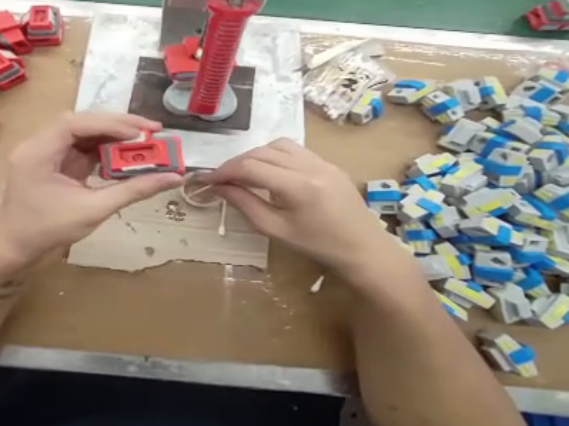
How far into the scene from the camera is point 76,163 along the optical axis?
26.1cm

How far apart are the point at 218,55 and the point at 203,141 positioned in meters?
0.160

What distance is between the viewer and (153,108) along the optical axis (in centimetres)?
33.4

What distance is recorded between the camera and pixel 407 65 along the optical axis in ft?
1.512

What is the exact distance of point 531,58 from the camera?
0.505 meters

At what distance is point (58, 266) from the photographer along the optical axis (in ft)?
1.082

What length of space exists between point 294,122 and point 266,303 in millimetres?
197

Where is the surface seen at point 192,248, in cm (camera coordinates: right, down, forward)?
(-7.2, 3.8, 36.4)

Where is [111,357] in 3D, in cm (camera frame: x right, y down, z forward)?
(-12.7, 14.2, 34.1)

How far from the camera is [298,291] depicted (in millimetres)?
392

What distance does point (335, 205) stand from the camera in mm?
292

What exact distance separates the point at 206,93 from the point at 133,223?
0.173m

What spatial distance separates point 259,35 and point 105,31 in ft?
0.478

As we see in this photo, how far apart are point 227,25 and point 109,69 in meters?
0.201

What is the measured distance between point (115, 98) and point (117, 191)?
16.7 cm

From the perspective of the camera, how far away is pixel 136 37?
36.3cm

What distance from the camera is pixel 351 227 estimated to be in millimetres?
298

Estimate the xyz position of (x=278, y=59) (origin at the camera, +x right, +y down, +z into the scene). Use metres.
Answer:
(-0.002, -0.185, 0.402)
